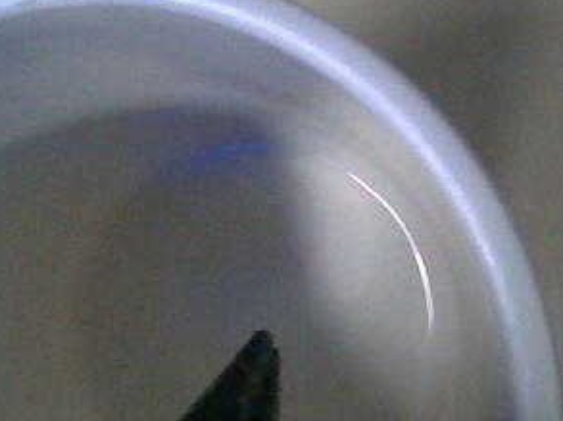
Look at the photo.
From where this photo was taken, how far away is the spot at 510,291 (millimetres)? 75mm
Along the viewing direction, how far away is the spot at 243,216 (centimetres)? 16.2cm
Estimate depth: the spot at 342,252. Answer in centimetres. 15.9cm
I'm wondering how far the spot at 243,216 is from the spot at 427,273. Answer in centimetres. 4.0cm
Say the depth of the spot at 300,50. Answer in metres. 0.079m
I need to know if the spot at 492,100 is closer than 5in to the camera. Nope
